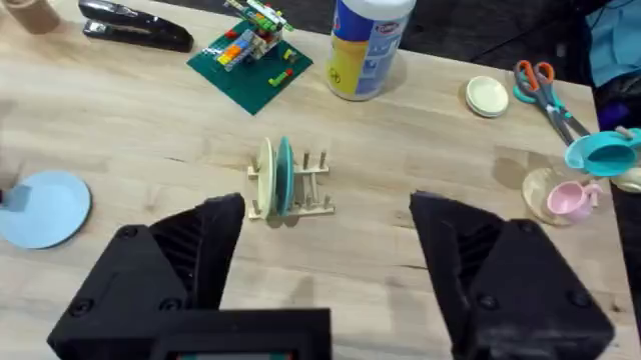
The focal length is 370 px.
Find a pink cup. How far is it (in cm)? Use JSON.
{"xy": [571, 196], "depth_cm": 56.0}
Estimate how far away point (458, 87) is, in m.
0.694
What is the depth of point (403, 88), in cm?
67.9
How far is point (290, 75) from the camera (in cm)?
65.9
